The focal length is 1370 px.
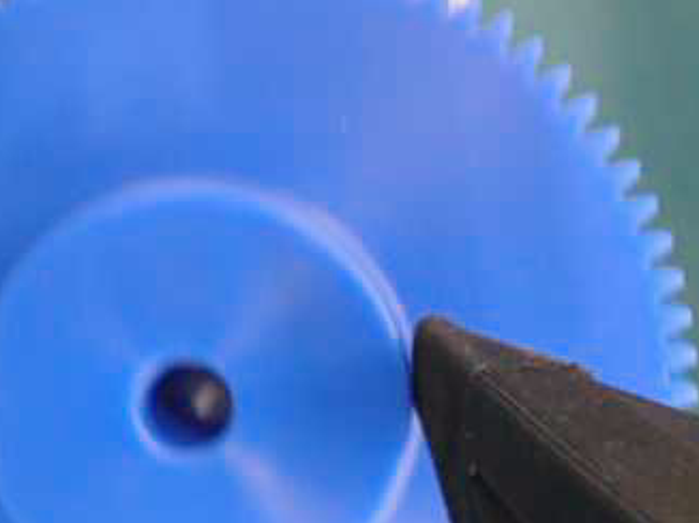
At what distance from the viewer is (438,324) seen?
0.155m

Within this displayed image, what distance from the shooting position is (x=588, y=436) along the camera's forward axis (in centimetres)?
11.9

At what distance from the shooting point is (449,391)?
14.2 cm

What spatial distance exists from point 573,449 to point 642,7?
0.127 meters

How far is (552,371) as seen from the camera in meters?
0.139

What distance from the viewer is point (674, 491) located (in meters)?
0.106

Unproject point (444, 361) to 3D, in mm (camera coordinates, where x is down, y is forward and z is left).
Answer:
(10, 145, -10)

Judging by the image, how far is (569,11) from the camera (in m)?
0.227

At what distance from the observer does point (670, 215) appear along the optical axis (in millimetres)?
231

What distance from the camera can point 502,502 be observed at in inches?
5.12

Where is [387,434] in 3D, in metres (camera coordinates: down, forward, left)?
(0.019, 0.153, -0.004)

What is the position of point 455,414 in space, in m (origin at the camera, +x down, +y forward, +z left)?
(0.016, 0.139, -0.011)

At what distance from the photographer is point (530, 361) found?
0.471ft
